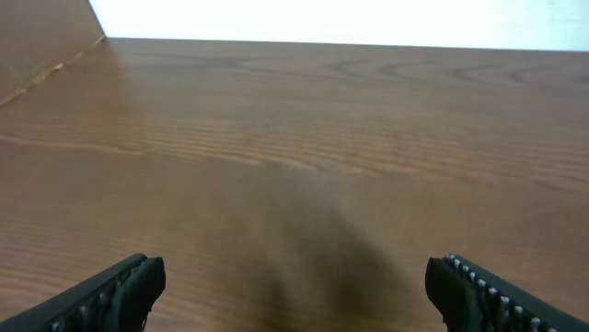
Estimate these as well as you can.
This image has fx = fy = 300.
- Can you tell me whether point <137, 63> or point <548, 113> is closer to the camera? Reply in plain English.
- Point <548, 113> is closer to the camera.
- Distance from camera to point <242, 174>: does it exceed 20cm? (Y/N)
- Y
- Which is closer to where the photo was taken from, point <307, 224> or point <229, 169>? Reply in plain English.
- It looks like point <307, 224> is nearer.
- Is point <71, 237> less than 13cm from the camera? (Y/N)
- N
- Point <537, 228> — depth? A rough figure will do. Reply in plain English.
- The depth is 29cm.
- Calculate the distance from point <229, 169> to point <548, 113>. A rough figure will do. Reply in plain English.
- Somewhere around 44cm.
